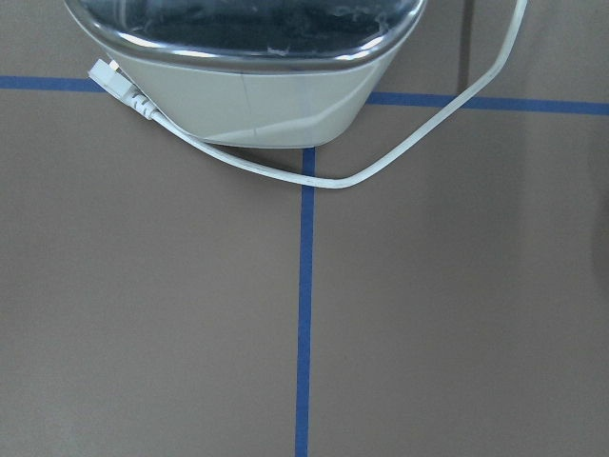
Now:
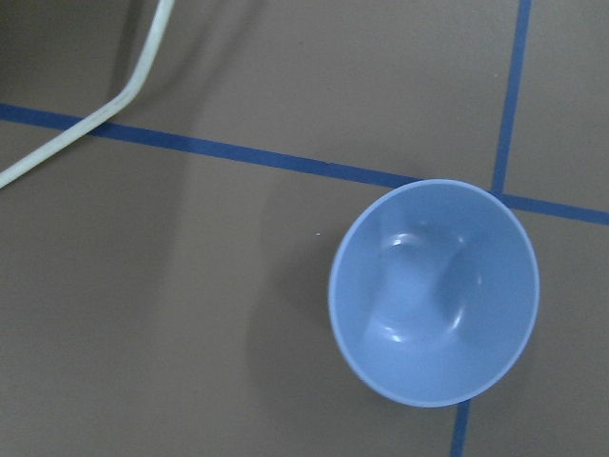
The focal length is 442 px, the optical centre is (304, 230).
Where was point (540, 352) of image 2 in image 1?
out of view
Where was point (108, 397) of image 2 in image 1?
[466, 321]
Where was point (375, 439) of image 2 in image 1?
out of view
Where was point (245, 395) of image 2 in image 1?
[569, 312]
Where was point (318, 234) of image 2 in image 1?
out of view
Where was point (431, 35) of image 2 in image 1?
out of view
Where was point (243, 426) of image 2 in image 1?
[571, 337]
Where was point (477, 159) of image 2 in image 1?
out of view
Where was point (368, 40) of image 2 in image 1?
out of view
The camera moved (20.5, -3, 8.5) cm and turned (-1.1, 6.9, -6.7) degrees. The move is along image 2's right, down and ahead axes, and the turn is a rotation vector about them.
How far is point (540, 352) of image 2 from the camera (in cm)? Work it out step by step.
In image 1: out of view, so can't triangulate
Depth ~ 34.3 cm
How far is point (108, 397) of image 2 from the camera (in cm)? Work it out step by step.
In image 1: (466, 321)
Lens distortion: small
With the camera's turn undone = (466, 321) rotated by (1.1, -6.9, 6.7) degrees = (397, 324)
Parallax in x = 397 - 108 = 289 px
Pixels from centre = 397 - 304 = 93 px
Depth = (focal length * move right - pixels from centre * move ahead) / parallax = (442 * 20.5 - 93 * 8.5) / 289 = (9061 - 790.5) / 289 = 8270.5 / 289 = 28.6 cm
